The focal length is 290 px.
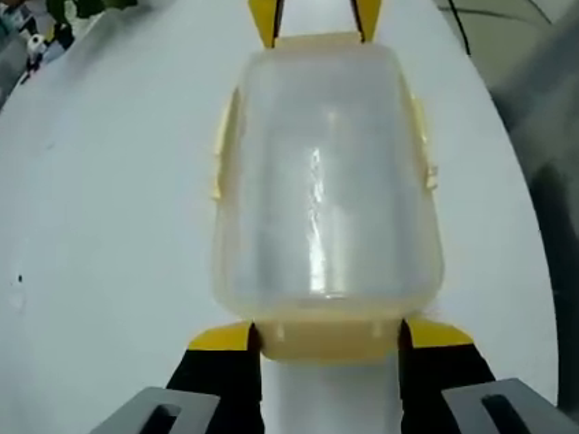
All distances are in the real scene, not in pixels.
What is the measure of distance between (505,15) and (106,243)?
2558 mm

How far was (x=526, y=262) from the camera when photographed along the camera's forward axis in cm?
17.1

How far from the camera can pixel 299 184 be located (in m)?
0.205

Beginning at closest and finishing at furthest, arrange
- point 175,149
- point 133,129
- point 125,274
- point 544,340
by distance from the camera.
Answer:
point 544,340
point 125,274
point 175,149
point 133,129

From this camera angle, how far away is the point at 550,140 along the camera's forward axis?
0.605 feet

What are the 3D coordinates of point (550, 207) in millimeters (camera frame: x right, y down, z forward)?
(245, -1, 193)

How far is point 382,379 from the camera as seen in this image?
0.554 feet

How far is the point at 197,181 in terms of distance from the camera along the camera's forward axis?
0.252 m

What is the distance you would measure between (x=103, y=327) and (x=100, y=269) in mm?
58

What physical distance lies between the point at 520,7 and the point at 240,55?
2.653m

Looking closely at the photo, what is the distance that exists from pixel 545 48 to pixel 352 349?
0.296 m

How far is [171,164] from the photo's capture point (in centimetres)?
26.5

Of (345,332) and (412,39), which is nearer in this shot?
(345,332)

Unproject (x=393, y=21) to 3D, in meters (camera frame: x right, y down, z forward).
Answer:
(0.126, -0.247, 0.290)

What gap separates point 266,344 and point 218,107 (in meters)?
0.242

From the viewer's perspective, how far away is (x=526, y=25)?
1251mm

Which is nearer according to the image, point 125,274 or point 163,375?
point 163,375

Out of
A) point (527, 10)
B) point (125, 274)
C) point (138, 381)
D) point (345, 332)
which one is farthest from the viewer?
point (527, 10)

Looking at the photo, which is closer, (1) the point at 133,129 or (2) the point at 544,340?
(2) the point at 544,340

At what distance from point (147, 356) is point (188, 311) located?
2.41 inches

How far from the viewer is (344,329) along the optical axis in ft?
0.371

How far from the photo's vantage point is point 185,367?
0.258 ft

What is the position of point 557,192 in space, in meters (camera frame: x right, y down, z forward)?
(0.248, -0.015, 0.184)
